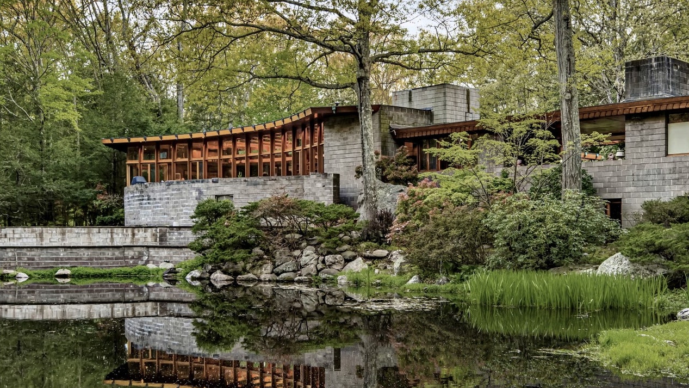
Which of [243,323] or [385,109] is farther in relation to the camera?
[385,109]

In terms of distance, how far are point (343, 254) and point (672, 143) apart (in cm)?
908

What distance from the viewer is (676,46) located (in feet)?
91.4

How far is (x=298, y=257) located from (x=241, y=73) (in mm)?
6241

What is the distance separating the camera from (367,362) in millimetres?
9274

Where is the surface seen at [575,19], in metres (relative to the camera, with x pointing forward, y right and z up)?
(27.29, 8.34, 6.31)

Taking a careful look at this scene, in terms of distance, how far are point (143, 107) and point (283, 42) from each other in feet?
39.5

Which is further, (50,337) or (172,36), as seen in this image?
(172,36)

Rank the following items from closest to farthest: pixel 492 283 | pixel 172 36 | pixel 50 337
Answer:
1. pixel 50 337
2. pixel 492 283
3. pixel 172 36

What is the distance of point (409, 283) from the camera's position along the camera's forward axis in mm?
17384

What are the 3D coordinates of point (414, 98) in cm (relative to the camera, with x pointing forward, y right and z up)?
(2747, 249, 338)

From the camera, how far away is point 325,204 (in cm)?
2439

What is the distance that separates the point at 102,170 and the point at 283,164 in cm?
821

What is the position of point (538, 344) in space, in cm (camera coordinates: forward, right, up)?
(999, 250, -193)

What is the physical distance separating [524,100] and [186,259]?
39.2ft

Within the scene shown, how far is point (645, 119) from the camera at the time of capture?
19751mm

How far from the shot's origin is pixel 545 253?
15.7m

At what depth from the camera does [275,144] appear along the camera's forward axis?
31.7m

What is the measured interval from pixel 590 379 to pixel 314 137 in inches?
853

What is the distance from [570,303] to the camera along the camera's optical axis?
13.3 meters

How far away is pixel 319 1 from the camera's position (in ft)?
71.1

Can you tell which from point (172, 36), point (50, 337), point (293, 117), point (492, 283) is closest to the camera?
point (50, 337)

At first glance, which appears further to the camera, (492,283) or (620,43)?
(620,43)
